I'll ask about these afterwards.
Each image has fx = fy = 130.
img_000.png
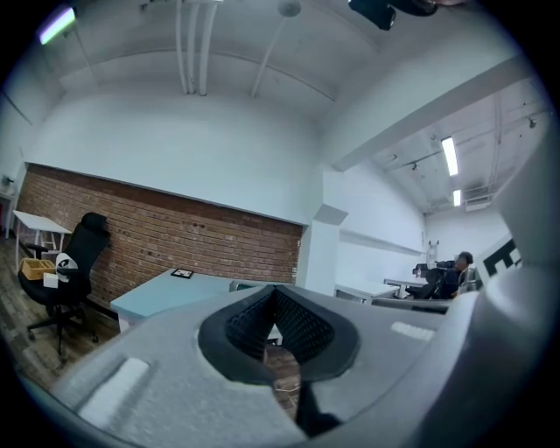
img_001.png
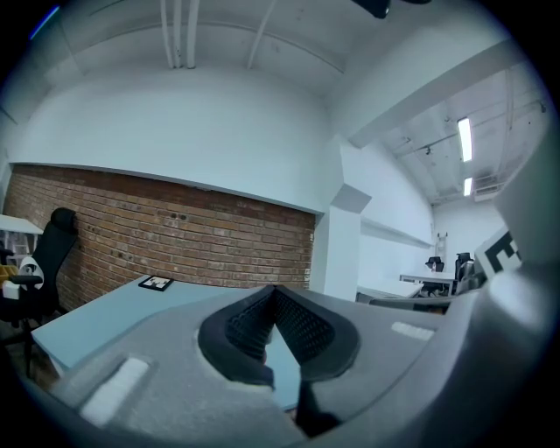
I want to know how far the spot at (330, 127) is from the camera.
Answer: Maybe 4.4 feet.
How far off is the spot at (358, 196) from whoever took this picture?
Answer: Around 3.4 feet.
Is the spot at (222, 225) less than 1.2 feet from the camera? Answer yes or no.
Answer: no
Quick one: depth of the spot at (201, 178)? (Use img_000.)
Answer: Somewhere near 3.6 feet.
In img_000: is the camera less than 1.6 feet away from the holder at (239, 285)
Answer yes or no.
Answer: no
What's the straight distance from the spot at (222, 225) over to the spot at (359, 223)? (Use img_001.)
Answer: Around 4.0 feet.
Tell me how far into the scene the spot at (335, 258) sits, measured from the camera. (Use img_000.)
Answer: I'd estimate 4.8 feet.
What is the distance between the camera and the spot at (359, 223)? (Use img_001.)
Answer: Around 3.8 feet.
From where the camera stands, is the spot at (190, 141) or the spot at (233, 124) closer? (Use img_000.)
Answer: The spot at (190, 141), by the look of it.
